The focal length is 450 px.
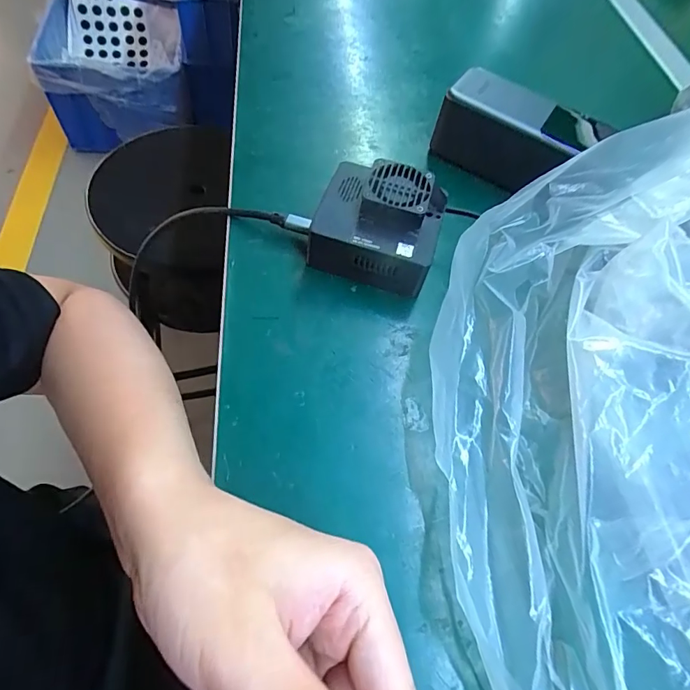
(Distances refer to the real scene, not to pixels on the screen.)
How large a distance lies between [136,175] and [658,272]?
713 millimetres

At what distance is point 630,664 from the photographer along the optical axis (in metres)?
0.19

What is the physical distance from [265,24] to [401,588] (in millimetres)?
503

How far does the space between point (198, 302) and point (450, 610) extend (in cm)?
64.3

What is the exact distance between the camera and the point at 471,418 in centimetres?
24.0

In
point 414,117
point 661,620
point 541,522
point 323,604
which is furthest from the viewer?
point 414,117

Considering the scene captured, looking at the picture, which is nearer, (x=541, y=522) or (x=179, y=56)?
(x=541, y=522)

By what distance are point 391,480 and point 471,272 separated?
125 millimetres

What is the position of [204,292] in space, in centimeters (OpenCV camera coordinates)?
(-22.3, -8.4, 71.5)

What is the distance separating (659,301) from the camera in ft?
0.72

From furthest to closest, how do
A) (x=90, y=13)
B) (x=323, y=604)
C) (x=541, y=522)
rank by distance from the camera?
(x=90, y=13) > (x=541, y=522) > (x=323, y=604)

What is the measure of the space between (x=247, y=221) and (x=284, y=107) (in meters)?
0.14

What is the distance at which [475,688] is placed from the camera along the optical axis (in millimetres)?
193

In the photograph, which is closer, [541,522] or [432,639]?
[432,639]

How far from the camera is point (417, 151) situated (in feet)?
1.26

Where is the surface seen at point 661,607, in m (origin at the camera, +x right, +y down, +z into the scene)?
(0.135, 0.112, 0.193)

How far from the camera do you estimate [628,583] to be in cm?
19.5

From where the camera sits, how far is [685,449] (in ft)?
0.66

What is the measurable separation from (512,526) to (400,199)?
19.1cm

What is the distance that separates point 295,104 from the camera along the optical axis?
0.38 m

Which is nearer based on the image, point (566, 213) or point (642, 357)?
point (642, 357)

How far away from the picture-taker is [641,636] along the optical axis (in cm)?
18.7

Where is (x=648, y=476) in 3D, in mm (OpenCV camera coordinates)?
(135, 58, 200)
